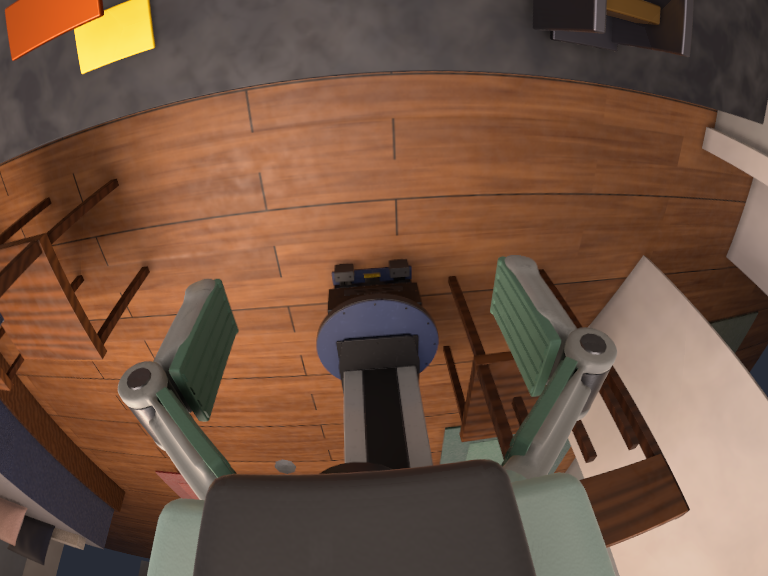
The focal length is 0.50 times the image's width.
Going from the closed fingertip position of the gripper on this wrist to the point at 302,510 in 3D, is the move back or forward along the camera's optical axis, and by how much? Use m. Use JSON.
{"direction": "back", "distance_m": 0.105}

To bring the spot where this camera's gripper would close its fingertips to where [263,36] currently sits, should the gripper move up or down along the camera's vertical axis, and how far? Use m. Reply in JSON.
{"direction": "up", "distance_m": 0.204}

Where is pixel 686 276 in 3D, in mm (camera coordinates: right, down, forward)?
(1594, -61, 1599)

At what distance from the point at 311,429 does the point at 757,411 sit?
82.15 inches

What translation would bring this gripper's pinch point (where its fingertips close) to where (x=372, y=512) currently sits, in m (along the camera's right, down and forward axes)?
(0.007, 0.018, -0.105)

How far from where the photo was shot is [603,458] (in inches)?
54.27

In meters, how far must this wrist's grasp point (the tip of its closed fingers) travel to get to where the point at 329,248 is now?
1.260

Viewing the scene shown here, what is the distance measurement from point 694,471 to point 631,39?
57.23 inches

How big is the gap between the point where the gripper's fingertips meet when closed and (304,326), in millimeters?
1488

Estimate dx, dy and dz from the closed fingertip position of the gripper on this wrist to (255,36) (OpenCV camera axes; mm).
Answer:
(-95, -205, 117)

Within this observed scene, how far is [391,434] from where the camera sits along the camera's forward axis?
1156 mm

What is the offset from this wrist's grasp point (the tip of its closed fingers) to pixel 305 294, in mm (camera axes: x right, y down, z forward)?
(-298, 23, 1348)

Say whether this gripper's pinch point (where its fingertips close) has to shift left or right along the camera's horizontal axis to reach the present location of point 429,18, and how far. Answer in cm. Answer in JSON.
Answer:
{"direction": "right", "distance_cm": 4.5}

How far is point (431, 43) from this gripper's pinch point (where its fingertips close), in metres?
0.245

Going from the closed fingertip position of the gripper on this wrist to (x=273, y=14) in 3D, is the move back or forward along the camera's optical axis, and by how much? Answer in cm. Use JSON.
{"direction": "forward", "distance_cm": 10.8}

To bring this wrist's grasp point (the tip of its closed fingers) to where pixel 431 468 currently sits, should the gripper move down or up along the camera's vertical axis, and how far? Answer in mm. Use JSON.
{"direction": "down", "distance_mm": 16}

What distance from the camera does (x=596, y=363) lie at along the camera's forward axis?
0.087 meters

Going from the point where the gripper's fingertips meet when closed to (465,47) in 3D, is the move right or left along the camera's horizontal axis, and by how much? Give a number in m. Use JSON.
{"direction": "right", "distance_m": 0.076}

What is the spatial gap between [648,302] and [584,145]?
753 millimetres

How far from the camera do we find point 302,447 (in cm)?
214.3
